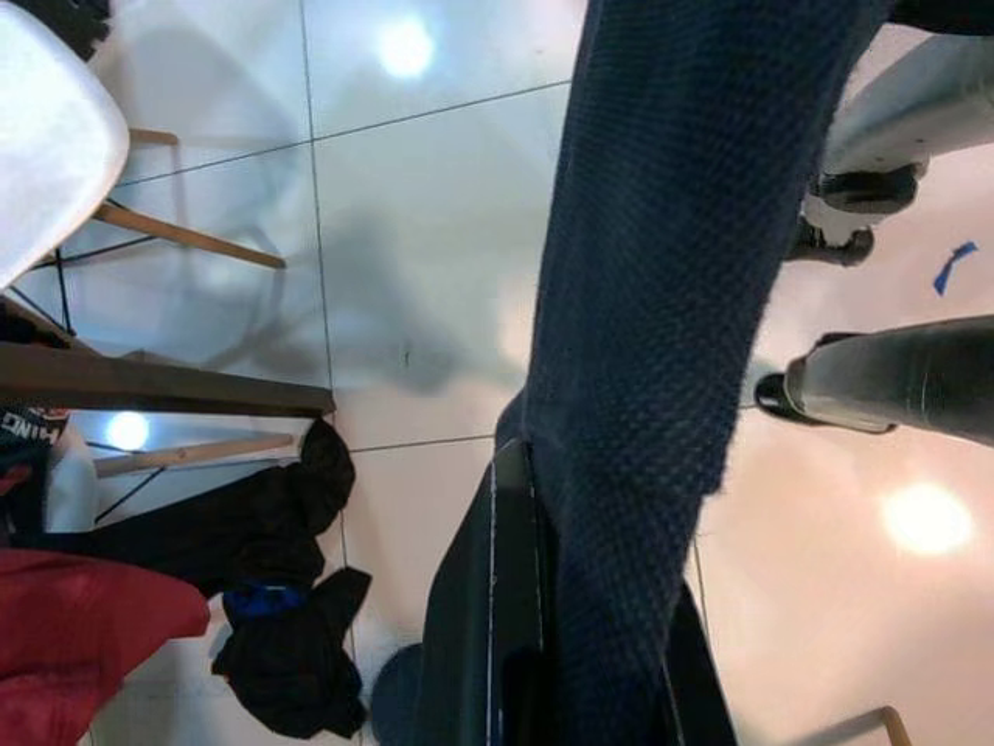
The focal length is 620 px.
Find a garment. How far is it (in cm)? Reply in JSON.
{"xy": [288, 669], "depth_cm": 89.0}
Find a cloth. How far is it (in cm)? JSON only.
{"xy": [81, 620], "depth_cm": 39.4}
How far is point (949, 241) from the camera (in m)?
0.785
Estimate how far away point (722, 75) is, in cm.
5.8
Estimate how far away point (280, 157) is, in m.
1.007
